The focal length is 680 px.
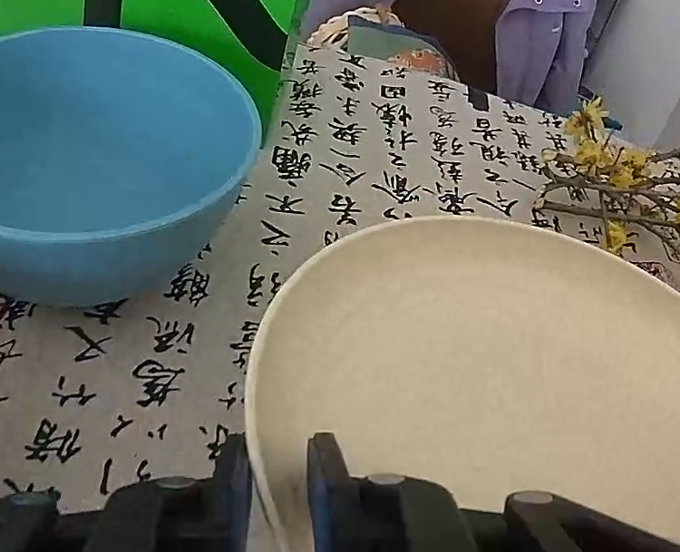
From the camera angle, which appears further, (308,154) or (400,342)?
(308,154)

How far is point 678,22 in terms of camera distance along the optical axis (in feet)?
4.499

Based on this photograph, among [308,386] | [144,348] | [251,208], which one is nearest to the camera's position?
[308,386]

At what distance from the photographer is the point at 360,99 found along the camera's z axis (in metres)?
0.432

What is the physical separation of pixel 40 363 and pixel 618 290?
217mm

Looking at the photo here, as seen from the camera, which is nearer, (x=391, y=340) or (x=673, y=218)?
(x=391, y=340)

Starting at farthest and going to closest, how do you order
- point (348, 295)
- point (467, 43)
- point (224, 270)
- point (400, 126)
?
point (467, 43)
point (400, 126)
point (224, 270)
point (348, 295)

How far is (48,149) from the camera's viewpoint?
0.293 metres

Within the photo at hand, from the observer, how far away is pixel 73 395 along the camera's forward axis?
0.769 feet

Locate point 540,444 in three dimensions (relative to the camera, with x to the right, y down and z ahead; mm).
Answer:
(66, 54, 209)

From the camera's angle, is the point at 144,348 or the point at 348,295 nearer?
the point at 348,295

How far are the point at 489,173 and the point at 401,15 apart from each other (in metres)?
0.604

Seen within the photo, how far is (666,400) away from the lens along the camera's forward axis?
0.220m

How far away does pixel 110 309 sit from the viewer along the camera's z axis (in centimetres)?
26.6

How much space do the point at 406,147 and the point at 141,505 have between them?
342 millimetres

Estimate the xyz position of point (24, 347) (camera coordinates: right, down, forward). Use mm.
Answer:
(-122, 28, 242)

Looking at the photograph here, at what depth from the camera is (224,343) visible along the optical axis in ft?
0.886

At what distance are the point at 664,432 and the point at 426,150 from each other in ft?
0.790

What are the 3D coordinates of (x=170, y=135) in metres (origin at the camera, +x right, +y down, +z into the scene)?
(-0.076, -0.064, 0.297)

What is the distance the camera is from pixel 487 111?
46.0 cm

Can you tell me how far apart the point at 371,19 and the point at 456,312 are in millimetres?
671

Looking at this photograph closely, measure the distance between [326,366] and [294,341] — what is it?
14 mm

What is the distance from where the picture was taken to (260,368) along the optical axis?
0.163m
